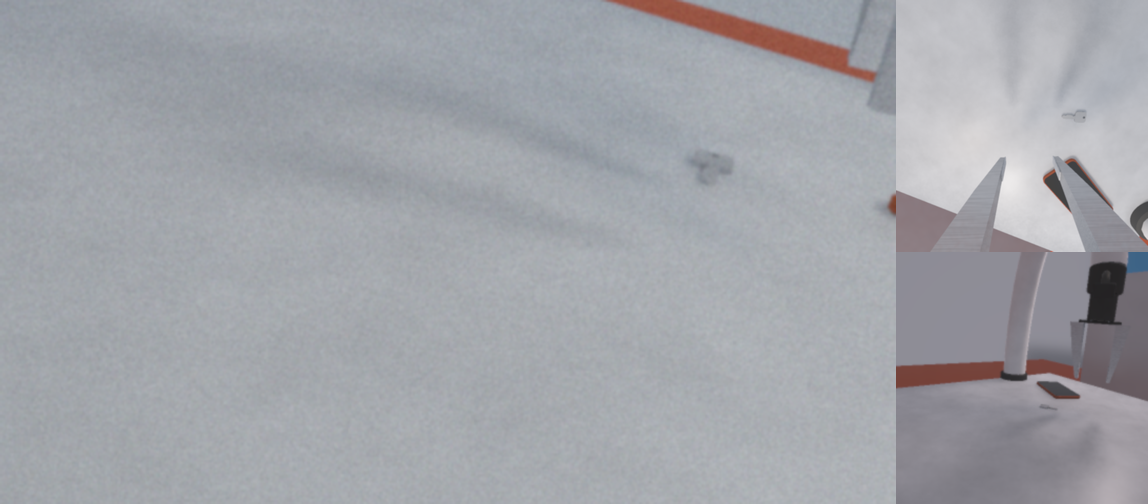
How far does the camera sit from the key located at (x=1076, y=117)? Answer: Around 23.4 cm.
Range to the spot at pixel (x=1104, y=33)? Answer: Depth: 20.3 cm.
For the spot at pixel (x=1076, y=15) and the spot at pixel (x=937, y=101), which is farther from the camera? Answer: I think the spot at pixel (x=937, y=101).
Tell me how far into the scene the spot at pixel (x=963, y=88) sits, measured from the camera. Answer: It's 22.5 cm away.
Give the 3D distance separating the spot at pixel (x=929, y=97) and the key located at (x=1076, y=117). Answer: Roughly 24.9 cm.
